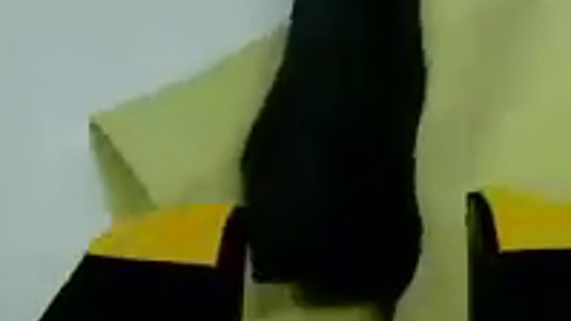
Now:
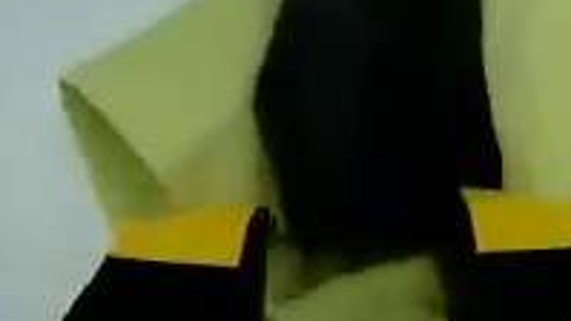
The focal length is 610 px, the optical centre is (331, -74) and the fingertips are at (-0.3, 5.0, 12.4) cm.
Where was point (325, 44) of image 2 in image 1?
[306, 118]
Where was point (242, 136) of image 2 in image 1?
[229, 184]
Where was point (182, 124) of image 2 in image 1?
[183, 170]
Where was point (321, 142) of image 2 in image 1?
[295, 197]
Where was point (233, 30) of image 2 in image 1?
[236, 98]
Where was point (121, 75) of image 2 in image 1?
[140, 124]
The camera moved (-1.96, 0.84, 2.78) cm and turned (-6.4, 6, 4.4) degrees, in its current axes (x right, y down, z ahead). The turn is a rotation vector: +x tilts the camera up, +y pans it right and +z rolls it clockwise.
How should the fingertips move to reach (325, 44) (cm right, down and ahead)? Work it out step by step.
In image 1: (306, 118)
Lens distortion: small
Without the rotation = (306, 118) rotated by (6.4, -6, -4.4) degrees = (255, 50)
Disparity in x = 255 − 325 = -70 px
Pixels from centre = 255 − 331 = -76 px
Depth = (focal length × move right − pixels from centre × move ahead) ÷ disparity = (610 × (-1.96) − (-76) × 2.78) ÷ (-70) = (-1195.6 − (-211.28)) ÷ (-70) = -984.32 ÷ (-70) = 14.1 cm
Right of the camera = (x − centre x) × depth ÷ focal length = (325 − 331) × 14.1 ÷ 610 = -0.1 cm
Down from the camera = (y − centre y) × depth ÷ focal length = (44 − (-74)) × 14.1 ÷ 610 = 2.7 cm
From the fingertips = (right, down, depth) − fingertips = (-0.1, 2.7, 14.1) − (-0.3, 5.0, 12.4) = (0.2, -2.3, 1.7) cm
Between the fingers? no
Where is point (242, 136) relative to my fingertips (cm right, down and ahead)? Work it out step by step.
In image 1: (229, 184)
Lens distortion: large, but it has little effect on this depth
Without the rotation = (229, 184) rotated by (6.4, -6, -4.4) degrees = (185, 121)
Disparity in x = 185 − 242 = -57 px
Pixels from centre = 185 − 331 = -146 px
Depth = (focal length × move right − pixels from centre × move ahead) ÷ disparity = (610 × (-1.96) − (-146) × 2.78) ÷ (-57) = (-1195.6 − (-405.88)) ÷ (-57) = -789.72 ÷ (-57) = 13.9 cm
Right of the camera ≈ -2.1 cm
Down from the camera ≈ 5.0 cm
From the fingertips = (right, down, depth) − fingertips = (-2.1, 5.0, 13.9) − (-0.3, 5.0, 12.4) = (-1.8, 0.0, 1.5) cm
Between the fingers? maybe
